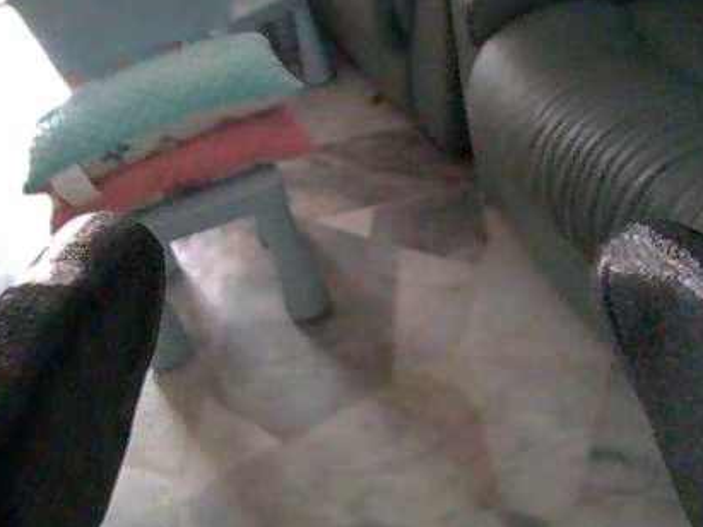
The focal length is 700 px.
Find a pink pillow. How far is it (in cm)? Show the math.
Location: (236, 146)
Endpoints: (53, 210), (299, 126)
Size in the image = √((299 − 53)² + (210 − 126)²) = 260 px
Actual size ≈ 39.4 cm
Depth = focal length × actual size ÷ size in the image = 700 × 39.4 ÷ 260 = 106.1 cm
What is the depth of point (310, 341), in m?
1.216
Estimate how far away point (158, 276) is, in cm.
10.0
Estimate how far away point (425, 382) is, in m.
1.099
